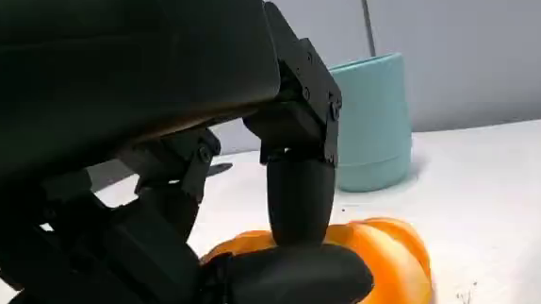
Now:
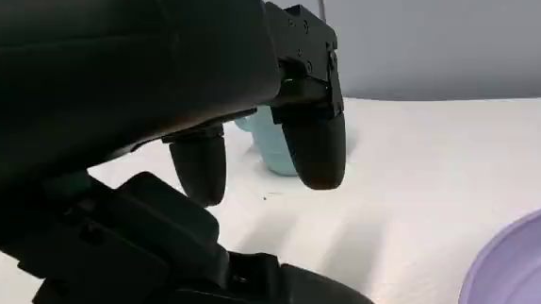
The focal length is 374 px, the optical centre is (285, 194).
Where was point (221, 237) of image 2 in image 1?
hidden
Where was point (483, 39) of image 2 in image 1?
[539, 60]
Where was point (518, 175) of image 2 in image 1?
out of view
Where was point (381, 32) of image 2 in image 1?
[432, 65]
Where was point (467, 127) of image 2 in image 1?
out of view
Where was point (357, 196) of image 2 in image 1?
[444, 198]
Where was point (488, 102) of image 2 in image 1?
out of view
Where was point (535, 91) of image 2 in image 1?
out of view
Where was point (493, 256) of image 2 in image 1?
out of view
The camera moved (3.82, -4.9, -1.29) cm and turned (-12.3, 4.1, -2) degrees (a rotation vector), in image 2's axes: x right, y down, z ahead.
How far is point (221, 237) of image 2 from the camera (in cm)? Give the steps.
In image 1: hidden, so can't triangulate
Depth ~ 25.4 cm
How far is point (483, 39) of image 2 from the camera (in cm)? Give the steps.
In image 1: (539, 60)
Lens distortion: small
Corrected for the turn = (539, 60) rotated by (12.3, -4.1, 2) degrees = (531, -21)
Disparity in y = -21 - 39 = -60 px
Pixels from centre = -21 - 194 = -215 px
Depth = (focal length * move down - pixels from centre * move ahead) / disparity = (374 * (-4.9) - (-215) * (-1.29)) / (-60) = (-1832.6 - 277.35) / (-60) = -2109.95 / (-60) = 35.2 cm
